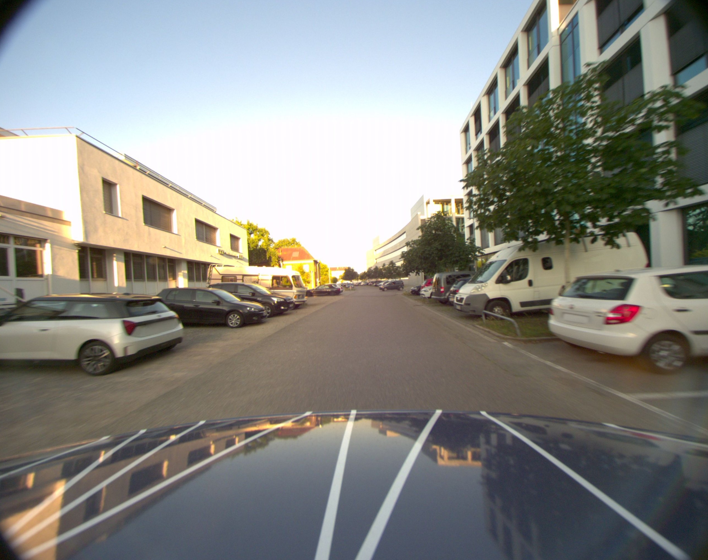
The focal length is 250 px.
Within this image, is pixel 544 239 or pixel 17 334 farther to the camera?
pixel 544 239

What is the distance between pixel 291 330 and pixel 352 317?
344 cm

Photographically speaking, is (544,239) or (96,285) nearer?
(544,239)

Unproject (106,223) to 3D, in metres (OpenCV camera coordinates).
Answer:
(-12.24, -2.79, 12.50)

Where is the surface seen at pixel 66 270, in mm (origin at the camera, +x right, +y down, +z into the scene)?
(-12406, -382, 10896)

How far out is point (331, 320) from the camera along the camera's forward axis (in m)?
11.1

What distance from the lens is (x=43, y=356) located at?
450 centimetres

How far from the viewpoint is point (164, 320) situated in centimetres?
562

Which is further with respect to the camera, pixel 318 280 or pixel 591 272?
pixel 318 280

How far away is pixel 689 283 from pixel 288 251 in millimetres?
49552

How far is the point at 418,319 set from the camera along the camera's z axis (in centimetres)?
1065

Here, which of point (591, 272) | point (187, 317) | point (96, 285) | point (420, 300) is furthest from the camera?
point (420, 300)

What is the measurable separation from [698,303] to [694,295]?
17 centimetres

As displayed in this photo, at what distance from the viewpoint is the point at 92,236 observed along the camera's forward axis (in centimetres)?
1176

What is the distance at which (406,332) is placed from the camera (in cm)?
805

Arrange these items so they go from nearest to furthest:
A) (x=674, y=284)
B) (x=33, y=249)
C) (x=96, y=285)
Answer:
(x=674, y=284) < (x=33, y=249) < (x=96, y=285)

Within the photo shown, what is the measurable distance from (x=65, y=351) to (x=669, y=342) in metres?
9.51

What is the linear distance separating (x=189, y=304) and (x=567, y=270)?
11.9 meters

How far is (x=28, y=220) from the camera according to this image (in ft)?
31.9

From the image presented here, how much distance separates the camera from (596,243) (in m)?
6.73

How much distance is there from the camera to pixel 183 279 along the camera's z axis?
18.9 meters

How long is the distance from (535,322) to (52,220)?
62.3ft

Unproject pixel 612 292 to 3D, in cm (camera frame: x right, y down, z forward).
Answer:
(406, 19, 395)
